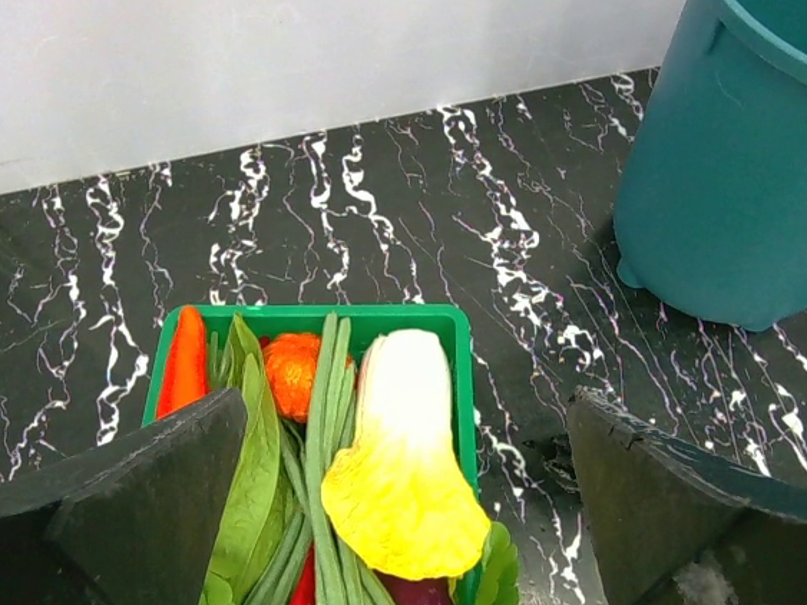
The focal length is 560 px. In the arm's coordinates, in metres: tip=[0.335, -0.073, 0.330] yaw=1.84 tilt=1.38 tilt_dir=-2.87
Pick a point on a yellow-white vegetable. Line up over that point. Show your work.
Yellow-white vegetable: at (399, 501)
Going straight down, the gripper lands at: (405, 530)
Error right in the image ≈ -0.004 m
Error up in the image ≈ 0.018 m
Image right, in the arm's axes = (cos(yaw), sin(yaw)) = (cos(1.84), sin(1.84)) = (-0.266, 0.964)
Image up, in the arm's axes = (-sin(yaw), cos(yaw)) = (-0.964, -0.266)
Move = error right × image right + error up × image up = -0.004 × (-0.266, 0.964) + 0.018 × (-0.964, -0.266) = (-0.016, -0.009) m
Goal = tip + move = (0.335, -0.073) + (-0.016, -0.009) = (0.319, -0.082) m
Distance to move = √((-0.016)² + (-0.009)²) = 0.018 m
Lined up to begin with (within 0.02 m)? 0.018 < 0.02, so yes
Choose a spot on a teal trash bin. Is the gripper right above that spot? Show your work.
Teal trash bin: at (740, 208)
Going straight down, the gripper lands at: (405, 530)
Error right in the image ≈ 0.228 m
Error up in the image ≈ 0.204 m
Image right, in the arm's axes = (cos(yaw), sin(yaw)) = (cos(1.84), sin(1.84)) = (-0.266, 0.964)
Image up, in the arm's axes = (-sin(yaw), cos(yaw)) = (-0.964, -0.266)
Move = error right × image right + error up × image up = 0.228 × (-0.266, 0.964) + 0.204 × (-0.964, -0.266) = (-0.257, 0.166) m
Goal = tip + move = (0.335, -0.073) + (-0.257, 0.166) = (0.078, 0.093) m
Distance to move = √((-0.257)² + 0.166²) = 0.306 m
Lined up (within 0.02 m)? 0.306 ≥ 0.02, so no
